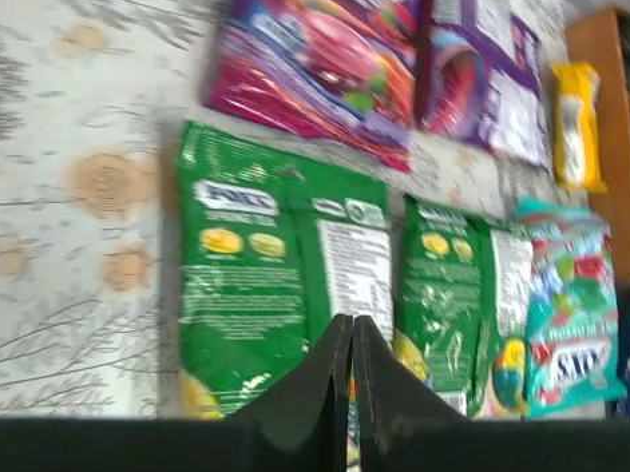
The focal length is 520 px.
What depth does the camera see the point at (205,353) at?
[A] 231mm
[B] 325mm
A

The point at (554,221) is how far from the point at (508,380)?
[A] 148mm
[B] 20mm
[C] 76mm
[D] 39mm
A

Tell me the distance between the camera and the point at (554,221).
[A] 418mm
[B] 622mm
A

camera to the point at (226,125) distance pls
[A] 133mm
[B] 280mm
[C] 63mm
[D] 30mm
B

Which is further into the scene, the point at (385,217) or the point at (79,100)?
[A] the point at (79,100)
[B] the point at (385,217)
B

